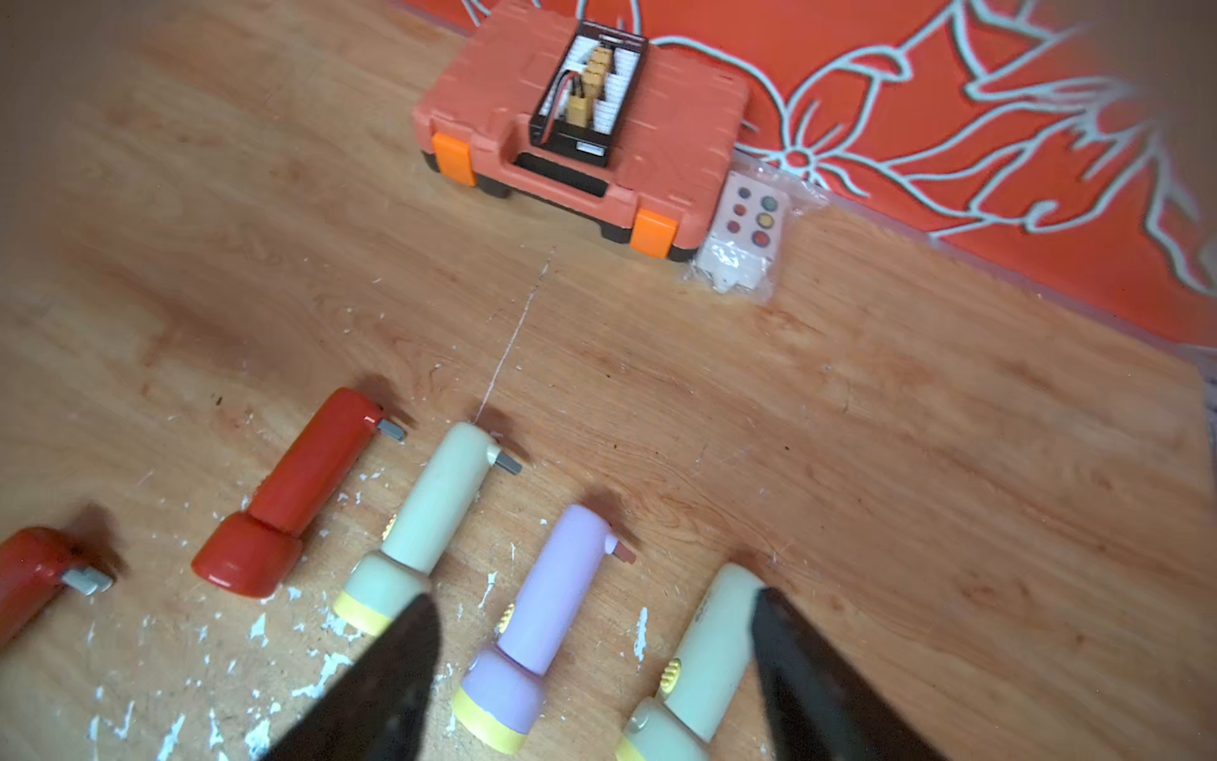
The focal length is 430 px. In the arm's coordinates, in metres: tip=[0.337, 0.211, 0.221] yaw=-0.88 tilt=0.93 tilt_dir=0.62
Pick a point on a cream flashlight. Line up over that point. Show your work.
Cream flashlight: pixel (712, 645)
Going straight down, the gripper lands at: (569, 603)
Gap right in the image ≈ 0.084 m
Gap up in the image ≈ -0.020 m
Image right, in the arm's axes = (cos(yaw), sin(yaw)) = (cos(-0.88), sin(-0.88)) = (0.637, -0.771)
Image up, in the arm's axes = (-sin(yaw), cos(yaw)) = (0.771, 0.637)
Move = gap right × image right + gap up × image up = 0.084 × (0.637, -0.771) + (-0.020) × (0.771, 0.637) = (0.038, -0.078) m
New position = tip + move = (0.337, 0.211) + (0.038, -0.078) = (0.375, 0.133) m
Distance to move = √(0.038² + (-0.078)²) = 0.087 m
Lined up to begin with (within 0.02 m)? 0.087 ≥ 0.02, so no
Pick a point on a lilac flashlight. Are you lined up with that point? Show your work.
Lilac flashlight: pixel (547, 611)
Going straight down, the gripper lands at: (569, 603)
Gap right in the image ≈ -0.012 m
Gap up in the image ≈ -0.004 m
Image right, in the arm's axes = (cos(yaw), sin(yaw)) = (cos(-0.88), sin(-0.88)) = (0.637, -0.771)
Image up, in the arm's axes = (-sin(yaw), cos(yaw)) = (0.771, 0.637)
Move = gap right × image right + gap up × image up = -0.012 × (0.637, -0.771) + (-0.004) × (0.771, 0.637) = (-0.011, 0.007) m
New position = tip + move = (0.337, 0.211) + (-0.011, 0.007) = (0.326, 0.218) m
Distance to move = √((-0.011)² + 0.007²) = 0.013 m
Lined up (within 0.02 m)? 0.013 < 0.02, so yes
